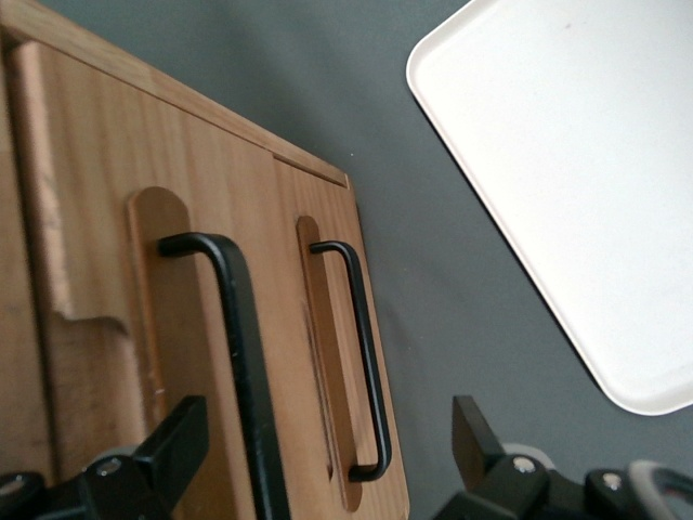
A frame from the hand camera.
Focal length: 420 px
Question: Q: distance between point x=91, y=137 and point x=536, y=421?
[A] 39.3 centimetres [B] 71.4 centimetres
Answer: [A]

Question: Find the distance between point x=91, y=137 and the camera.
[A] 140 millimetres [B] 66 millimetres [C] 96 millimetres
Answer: [A]

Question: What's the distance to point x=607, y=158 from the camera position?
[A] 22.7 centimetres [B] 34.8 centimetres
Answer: [B]

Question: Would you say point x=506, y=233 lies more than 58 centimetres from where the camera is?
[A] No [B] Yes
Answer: [A]

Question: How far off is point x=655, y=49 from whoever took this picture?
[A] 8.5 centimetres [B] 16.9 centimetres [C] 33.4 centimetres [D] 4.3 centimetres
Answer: [C]

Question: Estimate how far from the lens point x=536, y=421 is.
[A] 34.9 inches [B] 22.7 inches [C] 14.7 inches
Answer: [C]

